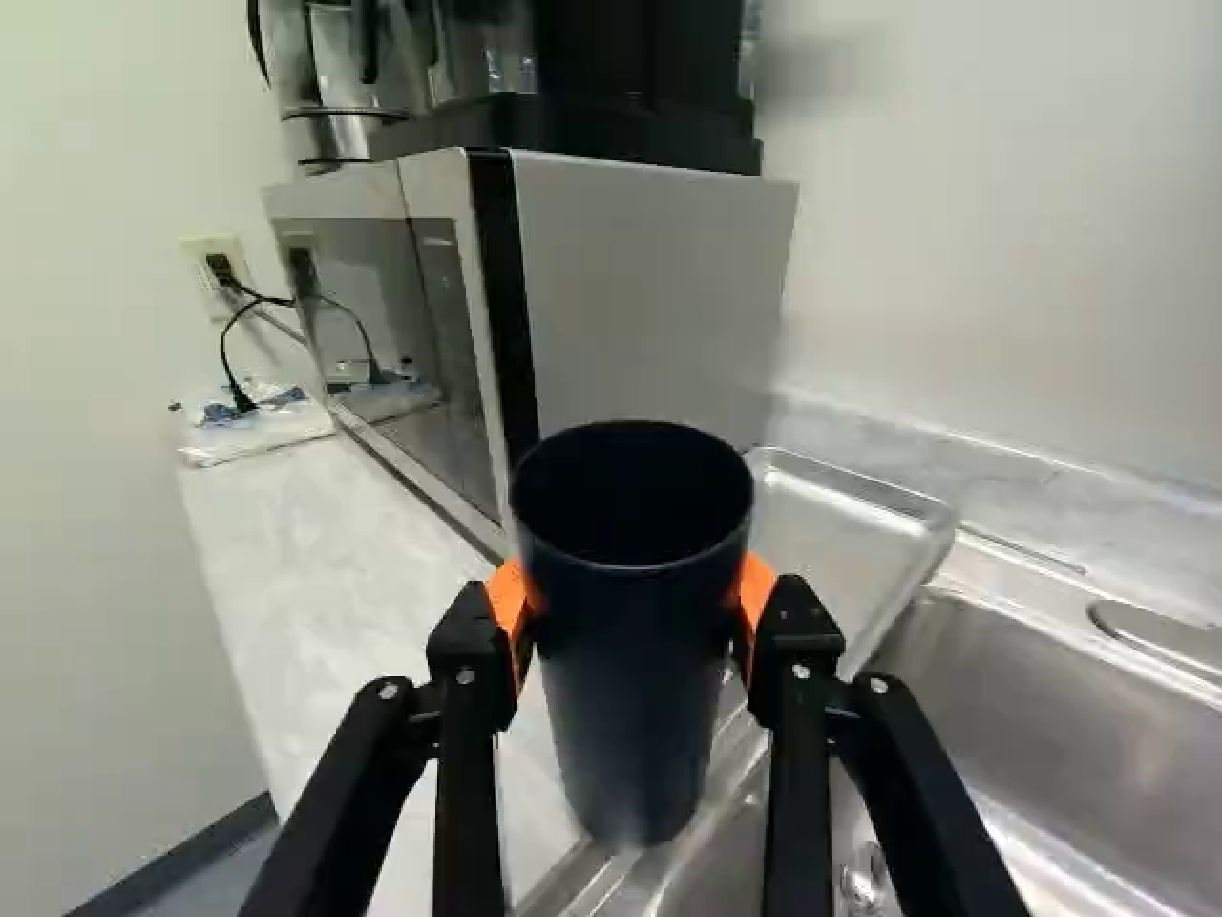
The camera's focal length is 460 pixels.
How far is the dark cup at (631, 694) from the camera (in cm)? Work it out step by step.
True span ~ 17.8 cm
Edges: (631, 421), (631, 843)
Span in pixels = 843 - 421 = 422 px
Depth = focal length * true span / span in pixels = 460 * 17.8 / 422 = 19.4 cm
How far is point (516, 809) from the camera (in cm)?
25.5
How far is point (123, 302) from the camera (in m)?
0.571
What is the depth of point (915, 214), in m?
0.456
